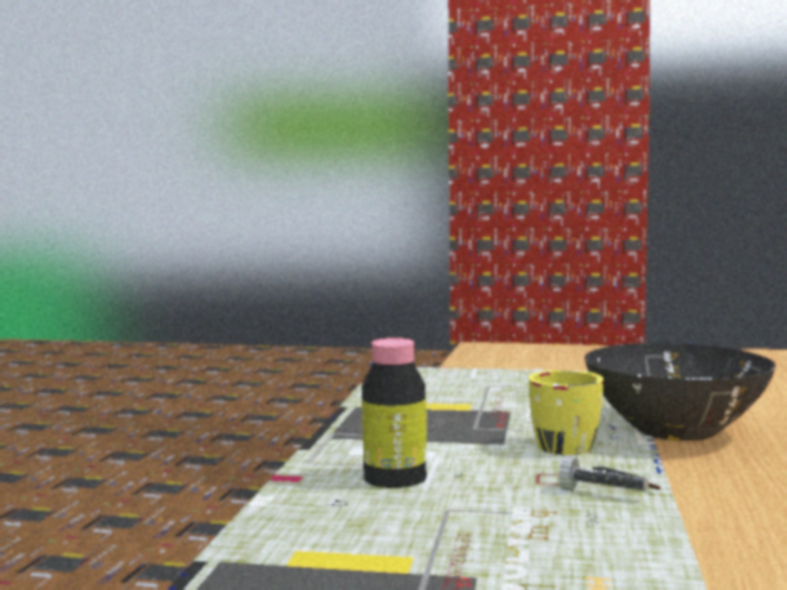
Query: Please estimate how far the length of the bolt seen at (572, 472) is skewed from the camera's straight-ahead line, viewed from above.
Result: 61°
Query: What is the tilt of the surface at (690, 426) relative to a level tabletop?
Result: 46°
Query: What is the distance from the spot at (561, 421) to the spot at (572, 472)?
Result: 0.080 meters
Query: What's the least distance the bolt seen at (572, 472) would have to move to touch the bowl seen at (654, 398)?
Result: 0.106 meters
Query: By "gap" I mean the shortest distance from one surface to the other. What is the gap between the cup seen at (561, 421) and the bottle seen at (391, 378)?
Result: 0.102 meters
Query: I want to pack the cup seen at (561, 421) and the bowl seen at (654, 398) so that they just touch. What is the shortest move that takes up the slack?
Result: 0.007 meters
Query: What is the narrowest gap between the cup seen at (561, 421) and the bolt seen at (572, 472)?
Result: 0.062 meters
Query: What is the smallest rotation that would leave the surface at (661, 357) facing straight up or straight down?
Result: 67°
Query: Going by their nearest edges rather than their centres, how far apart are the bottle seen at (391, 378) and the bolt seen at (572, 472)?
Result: 0.097 meters
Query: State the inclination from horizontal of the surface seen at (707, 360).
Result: 67°
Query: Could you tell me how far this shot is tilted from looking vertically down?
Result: 83°
